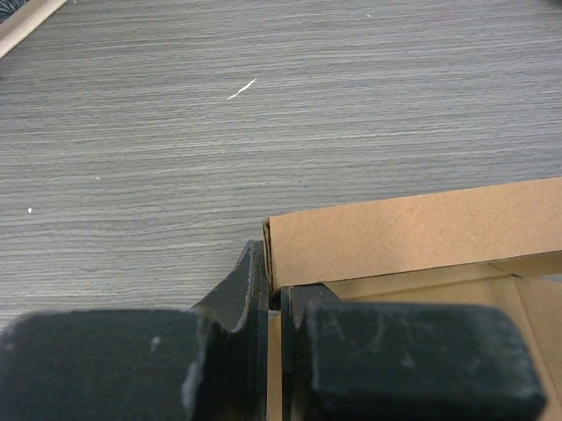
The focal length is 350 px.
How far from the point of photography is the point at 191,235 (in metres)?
0.203

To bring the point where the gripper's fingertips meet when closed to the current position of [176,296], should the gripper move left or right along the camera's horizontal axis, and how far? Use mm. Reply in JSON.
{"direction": "left", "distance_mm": 55}

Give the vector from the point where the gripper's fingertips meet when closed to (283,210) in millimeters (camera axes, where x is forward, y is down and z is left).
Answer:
(56, -19, -4)

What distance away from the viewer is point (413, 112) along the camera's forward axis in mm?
223

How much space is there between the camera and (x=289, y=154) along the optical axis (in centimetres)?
21.8

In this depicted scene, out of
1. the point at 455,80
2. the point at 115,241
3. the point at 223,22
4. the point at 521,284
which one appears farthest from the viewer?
the point at 223,22

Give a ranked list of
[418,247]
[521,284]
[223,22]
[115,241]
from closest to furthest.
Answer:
[418,247], [521,284], [115,241], [223,22]

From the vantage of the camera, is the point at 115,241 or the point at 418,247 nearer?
the point at 418,247

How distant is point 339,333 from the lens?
0.107 feet

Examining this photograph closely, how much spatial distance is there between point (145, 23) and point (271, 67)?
112 mm

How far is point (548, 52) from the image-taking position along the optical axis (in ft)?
0.766

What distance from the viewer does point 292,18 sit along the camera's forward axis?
10.19 inches

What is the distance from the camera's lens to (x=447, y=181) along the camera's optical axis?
0.205 metres

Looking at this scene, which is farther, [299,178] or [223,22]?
[223,22]

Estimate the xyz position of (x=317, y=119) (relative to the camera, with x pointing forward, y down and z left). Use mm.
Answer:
(226, -61, -23)

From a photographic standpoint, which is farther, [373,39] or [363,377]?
[373,39]

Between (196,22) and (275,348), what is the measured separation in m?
0.242

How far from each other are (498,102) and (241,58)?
0.177 m

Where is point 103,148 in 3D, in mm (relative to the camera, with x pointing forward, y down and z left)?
(229, -43, 119)

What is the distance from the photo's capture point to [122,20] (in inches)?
10.63

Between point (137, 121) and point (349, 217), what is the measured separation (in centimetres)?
18.8

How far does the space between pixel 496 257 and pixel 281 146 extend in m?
0.148

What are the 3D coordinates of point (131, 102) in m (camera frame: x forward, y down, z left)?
(0.241, -0.078, 0.106)

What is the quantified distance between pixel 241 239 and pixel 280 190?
3.7 centimetres

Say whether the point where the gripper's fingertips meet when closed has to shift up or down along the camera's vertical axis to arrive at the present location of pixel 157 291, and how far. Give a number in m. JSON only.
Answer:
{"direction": "down", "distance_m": 0.026}

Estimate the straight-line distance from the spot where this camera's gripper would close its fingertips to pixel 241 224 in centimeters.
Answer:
6.0

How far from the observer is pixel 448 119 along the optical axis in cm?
22.0
